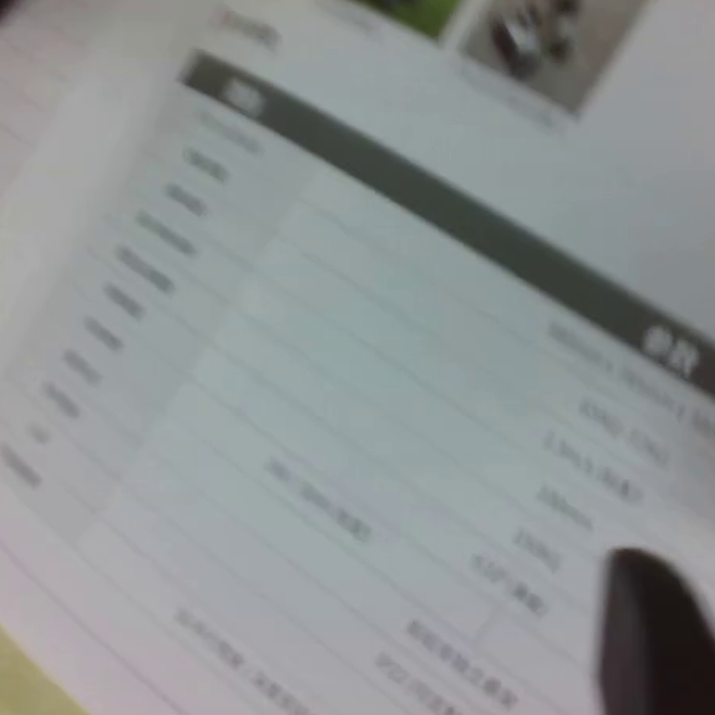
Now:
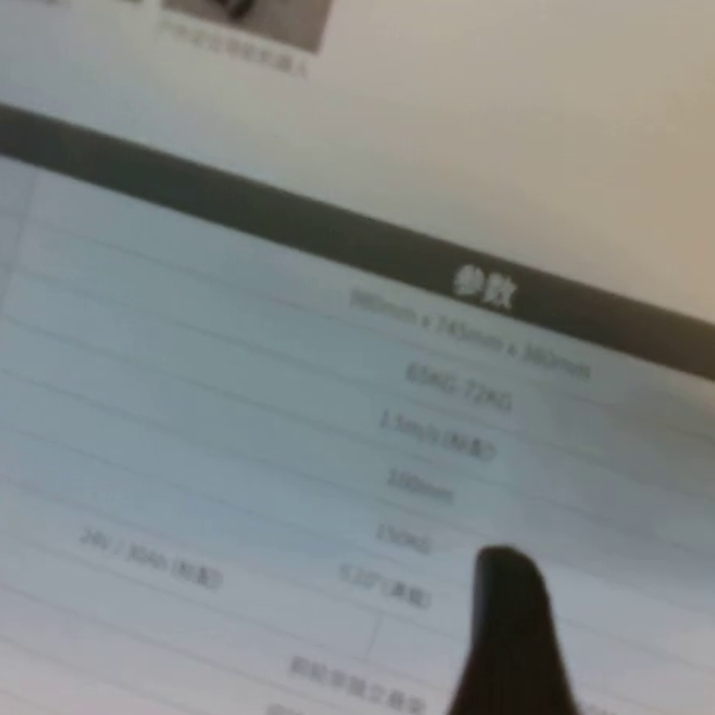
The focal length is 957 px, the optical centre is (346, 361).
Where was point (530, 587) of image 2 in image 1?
on the gripper
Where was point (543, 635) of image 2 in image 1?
on the gripper
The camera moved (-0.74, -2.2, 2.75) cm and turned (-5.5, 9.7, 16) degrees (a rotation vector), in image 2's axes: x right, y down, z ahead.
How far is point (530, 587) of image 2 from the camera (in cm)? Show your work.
Same point in image 1: it moves with the camera, so can't triangulate
Depth ≈ 10.2 cm
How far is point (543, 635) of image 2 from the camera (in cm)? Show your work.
Same point in image 1: it moves with the camera, so can't triangulate
Depth ≈ 9.3 cm
